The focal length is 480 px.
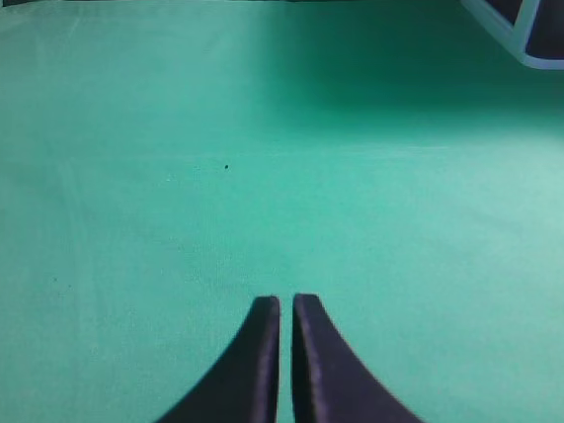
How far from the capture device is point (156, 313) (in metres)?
0.273

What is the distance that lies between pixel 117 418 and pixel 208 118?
0.899 feet

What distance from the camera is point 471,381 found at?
24.7 cm

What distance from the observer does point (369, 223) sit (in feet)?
1.089

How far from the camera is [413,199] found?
0.353m

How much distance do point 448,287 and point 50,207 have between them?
0.268 metres

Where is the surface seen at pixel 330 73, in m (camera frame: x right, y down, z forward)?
(0.051, -0.145, 0.509)

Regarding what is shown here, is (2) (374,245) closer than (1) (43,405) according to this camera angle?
No

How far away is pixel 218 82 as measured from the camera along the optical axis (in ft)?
1.608

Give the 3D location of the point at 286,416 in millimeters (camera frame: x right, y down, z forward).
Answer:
(2, 98, 235)

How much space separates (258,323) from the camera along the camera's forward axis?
0.330ft

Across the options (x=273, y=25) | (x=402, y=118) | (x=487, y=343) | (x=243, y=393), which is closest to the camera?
(x=243, y=393)

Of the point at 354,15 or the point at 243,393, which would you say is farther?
the point at 354,15

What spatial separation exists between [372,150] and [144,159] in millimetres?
184

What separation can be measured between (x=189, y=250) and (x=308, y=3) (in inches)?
19.28

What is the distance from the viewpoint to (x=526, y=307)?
0.282m

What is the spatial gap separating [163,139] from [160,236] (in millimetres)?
119

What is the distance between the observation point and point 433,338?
0.870 feet

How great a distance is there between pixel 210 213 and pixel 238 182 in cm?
4.1

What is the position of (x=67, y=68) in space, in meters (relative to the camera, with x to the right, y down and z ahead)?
(-0.223, -0.149, 0.506)

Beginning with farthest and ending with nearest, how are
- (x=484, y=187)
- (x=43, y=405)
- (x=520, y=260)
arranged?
1. (x=484, y=187)
2. (x=520, y=260)
3. (x=43, y=405)

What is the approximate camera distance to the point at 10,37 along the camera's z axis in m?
0.566

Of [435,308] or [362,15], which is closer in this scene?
[435,308]
